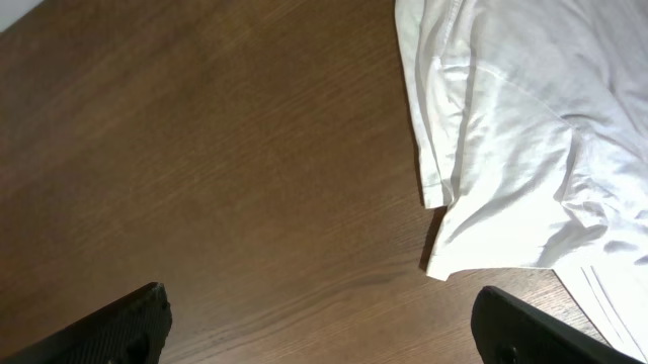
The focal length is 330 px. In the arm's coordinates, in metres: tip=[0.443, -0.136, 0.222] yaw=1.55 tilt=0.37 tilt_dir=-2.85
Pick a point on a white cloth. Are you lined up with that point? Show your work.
White cloth: at (528, 69)
Where the gripper would land: (349, 197)
Error right in the image: about 0.153 m
Error up in the image: about 0.117 m
Image right, in the arm's axes = (cos(yaw), sin(yaw)) = (cos(1.55), sin(1.55)) = (0.021, 1.000)
Image up, in the arm's axes = (-sin(yaw), cos(yaw)) = (-1.000, 0.021)
Move = error right * image right + error up * image up = 0.153 * (0.021, 1.000) + 0.117 * (-1.000, 0.021) = (-0.114, 0.155) m
New position = tip + move = (0.443, -0.136) + (-0.114, 0.155) = (0.329, 0.019) m
Length of the move = sqrt((-0.114)^2 + 0.155^2) = 0.192 m
Lined up (within 0.02 m)? 0.192 >= 0.02, so no
